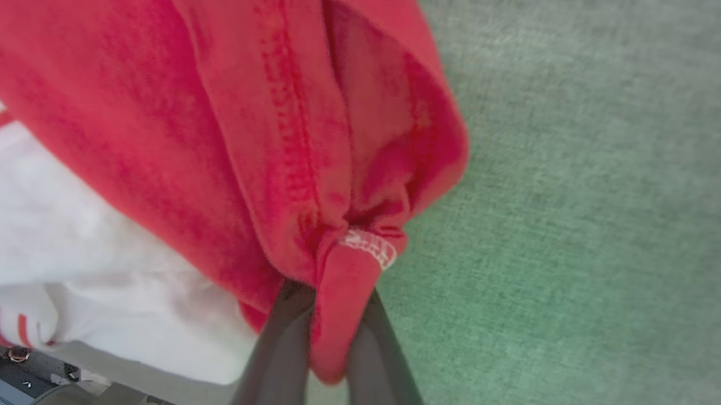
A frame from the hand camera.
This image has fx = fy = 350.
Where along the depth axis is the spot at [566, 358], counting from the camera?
100 mm
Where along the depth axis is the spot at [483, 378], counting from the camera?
106 mm
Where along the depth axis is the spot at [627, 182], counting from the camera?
83 mm
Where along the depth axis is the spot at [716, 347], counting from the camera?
93 mm
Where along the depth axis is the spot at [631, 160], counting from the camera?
81 mm
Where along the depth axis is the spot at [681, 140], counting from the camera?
79 mm
